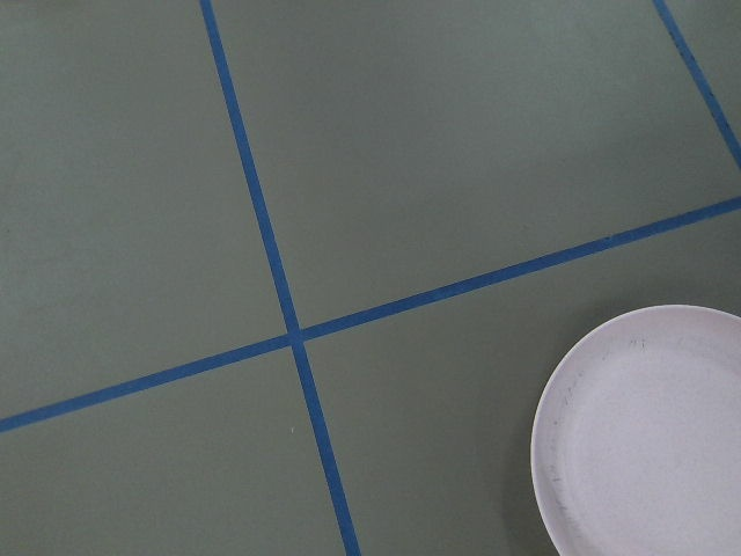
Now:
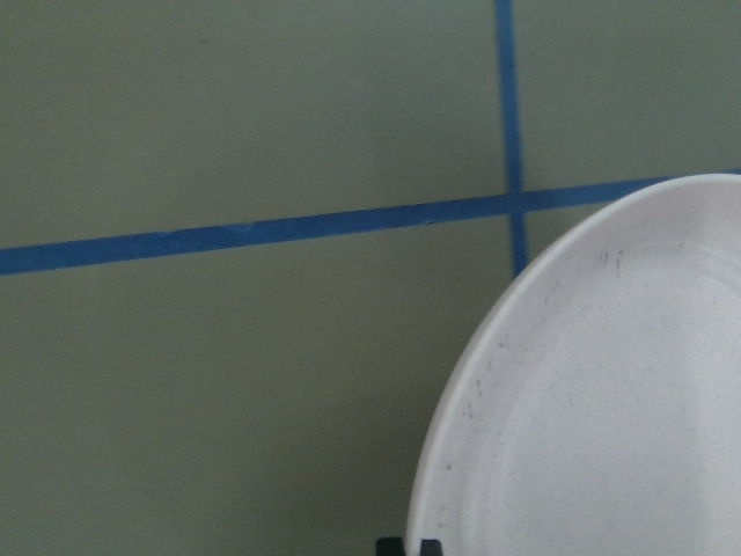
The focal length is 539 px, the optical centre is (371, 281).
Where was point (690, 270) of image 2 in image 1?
out of view
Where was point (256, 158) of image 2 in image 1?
[629, 175]
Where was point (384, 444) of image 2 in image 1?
out of view
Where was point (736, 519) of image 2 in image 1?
out of view
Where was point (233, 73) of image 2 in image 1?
[608, 137]
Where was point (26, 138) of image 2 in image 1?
[523, 187]
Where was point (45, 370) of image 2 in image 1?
[552, 294]
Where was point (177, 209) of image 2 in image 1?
[597, 207]
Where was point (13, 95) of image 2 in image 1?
[514, 169]
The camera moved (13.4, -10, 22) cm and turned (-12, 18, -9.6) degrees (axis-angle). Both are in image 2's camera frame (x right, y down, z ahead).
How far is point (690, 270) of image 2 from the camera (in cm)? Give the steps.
Same point in image 1: out of view, so can't triangulate
Estimated depth ~ 20.7 cm
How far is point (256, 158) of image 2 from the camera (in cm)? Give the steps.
Same point in image 1: (629, 175)
Lens distortion: small
With the camera's turn undone = (629, 175) rotated by (12, -18, 9.6) degrees = (473, 98)
Shift in x = 473 - 256 = 217 px
Pixels from centre = 473 - 371 = 102 px
Depth = (focal length * move right - pixels from centre * move ahead) / shift = (539 * 13.4 - 102 * 22) / 217 = (7222.6 - 2244) / 217 = 4978.6 / 217 = 22.9 cm
